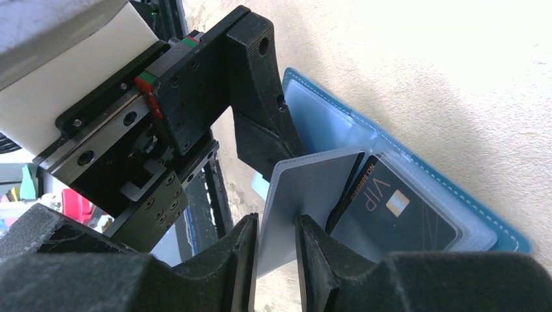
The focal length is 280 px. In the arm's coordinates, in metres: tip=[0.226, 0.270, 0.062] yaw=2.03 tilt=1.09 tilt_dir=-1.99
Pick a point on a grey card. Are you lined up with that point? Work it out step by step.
Grey card: at (309, 177)
Going straight down, the gripper lands at: (276, 228)
Gap right in the image ≈ 0.022 m
Gap up in the image ≈ 0.027 m
Image right, in the arm's axes = (cos(yaw), sin(yaw)) = (cos(2.03), sin(2.03)) = (-0.443, 0.896)
Image up, in the arm's axes = (-sin(yaw), cos(yaw)) = (-0.896, -0.443)
Move = gap right · image right + gap up · image up = 0.022 · (-0.443, 0.896) + 0.027 · (-0.896, -0.443) = (-0.034, 0.008) m
New position = tip + move = (0.226, 0.270) + (-0.034, 0.008) = (0.192, 0.278) m
Distance to move = √((-0.034)² + 0.008²) = 0.035 m
Lined up (within 0.02 m)? 0.035 ≥ 0.02, so no
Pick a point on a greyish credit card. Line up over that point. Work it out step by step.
Greyish credit card: at (405, 227)
Going straight down, the gripper lands at: (276, 228)
Gap right in the image ≈ 0.049 m
Gap up in the image ≈ 0.002 m
Image right, in the arm's axes = (cos(yaw), sin(yaw)) = (cos(2.03), sin(2.03)) = (-0.443, 0.896)
Image up, in the arm's axes = (-sin(yaw), cos(yaw)) = (-0.896, -0.443)
Move = gap right · image right + gap up · image up = 0.049 · (-0.443, 0.896) + 0.002 · (-0.896, -0.443) = (-0.023, 0.043) m
New position = tip + move = (0.226, 0.270) + (-0.023, 0.043) = (0.203, 0.313) m
Distance to move = √((-0.023)² + 0.043²) = 0.049 m
Lined up before the move (within 0.02 m)? 0.049 ≥ 0.02, so no
